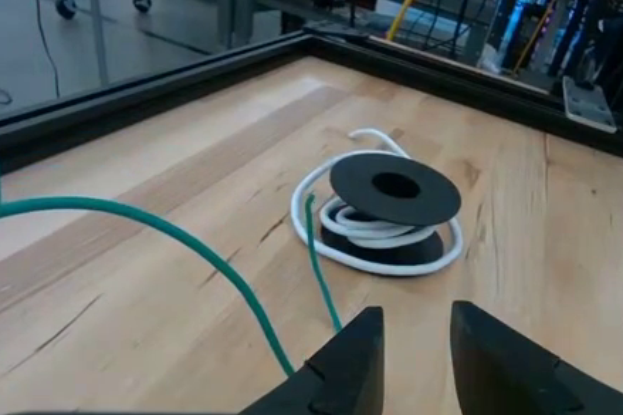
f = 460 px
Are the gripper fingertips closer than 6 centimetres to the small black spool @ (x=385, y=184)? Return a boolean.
False

